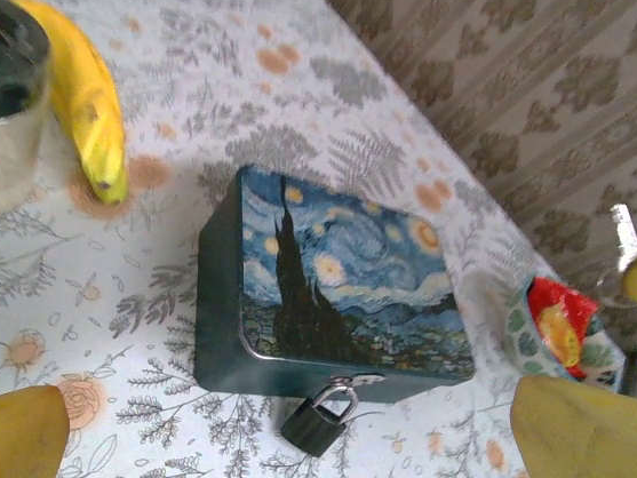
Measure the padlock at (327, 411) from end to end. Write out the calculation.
True size ≈ 5.1 cm
Endpoints: (296, 446), (351, 385)
Size in pixels = √((351 − 296)² + (446 − 385)²) = 82 px
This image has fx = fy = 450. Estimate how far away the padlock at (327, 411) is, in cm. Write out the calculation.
Distance from the camera = focal length × true size / size in pixels = 450 × 5.1 / 82 = 28.0 cm
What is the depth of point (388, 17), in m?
0.674
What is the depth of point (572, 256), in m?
0.612
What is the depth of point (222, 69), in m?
0.455
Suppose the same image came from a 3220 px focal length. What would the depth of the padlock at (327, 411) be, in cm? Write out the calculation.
Distance from the camera = focal length × true size / size in pixels = 3220 × 5.1 / 82 = 200.3 cm
